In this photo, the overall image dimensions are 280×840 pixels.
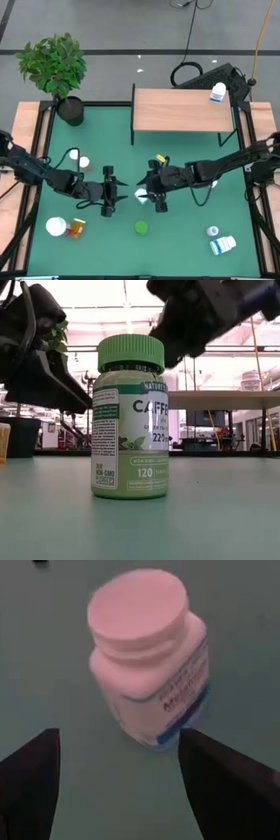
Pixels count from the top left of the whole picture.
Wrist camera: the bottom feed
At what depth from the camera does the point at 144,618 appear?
126 mm

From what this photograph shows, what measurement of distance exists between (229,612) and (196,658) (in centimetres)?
10.3

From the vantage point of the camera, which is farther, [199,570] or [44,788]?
[199,570]

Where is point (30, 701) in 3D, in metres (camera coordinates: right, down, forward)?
(-0.076, 0.001, 0.229)

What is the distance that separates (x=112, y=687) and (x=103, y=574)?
180 millimetres

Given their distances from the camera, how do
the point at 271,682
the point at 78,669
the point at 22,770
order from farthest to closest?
the point at 78,669 → the point at 271,682 → the point at 22,770

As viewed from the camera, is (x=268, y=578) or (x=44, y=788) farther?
(x=268, y=578)

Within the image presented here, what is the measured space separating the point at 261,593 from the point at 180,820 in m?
0.163

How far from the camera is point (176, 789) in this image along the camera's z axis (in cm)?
18.2

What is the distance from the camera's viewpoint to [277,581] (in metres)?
0.248

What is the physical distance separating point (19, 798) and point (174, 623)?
8.5 centimetres

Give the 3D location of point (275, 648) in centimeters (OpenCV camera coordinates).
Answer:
(8.1, -3.2, 21.8)

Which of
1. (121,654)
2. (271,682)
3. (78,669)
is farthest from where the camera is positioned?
(78,669)

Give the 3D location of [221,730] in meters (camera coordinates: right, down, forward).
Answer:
(0.043, 0.017, 0.195)

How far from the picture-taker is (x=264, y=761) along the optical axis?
18.3 cm

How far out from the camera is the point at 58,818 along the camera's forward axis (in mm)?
182

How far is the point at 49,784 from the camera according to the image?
0.087 m

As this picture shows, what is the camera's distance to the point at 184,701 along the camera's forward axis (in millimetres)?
166

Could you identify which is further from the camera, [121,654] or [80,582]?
[80,582]

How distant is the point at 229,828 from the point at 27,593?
279mm

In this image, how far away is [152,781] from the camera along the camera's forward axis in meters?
0.185

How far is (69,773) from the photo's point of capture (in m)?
0.195

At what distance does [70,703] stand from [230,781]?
0.521 ft
